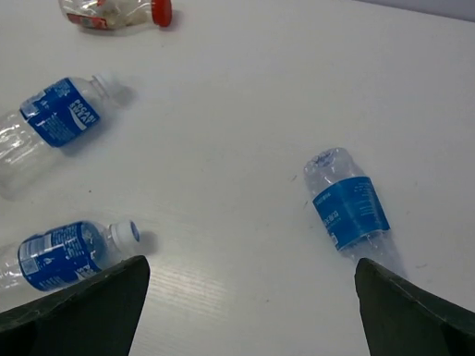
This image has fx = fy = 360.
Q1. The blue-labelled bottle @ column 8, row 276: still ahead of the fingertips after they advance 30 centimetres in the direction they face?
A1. No.

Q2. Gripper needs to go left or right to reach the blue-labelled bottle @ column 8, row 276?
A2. Left.

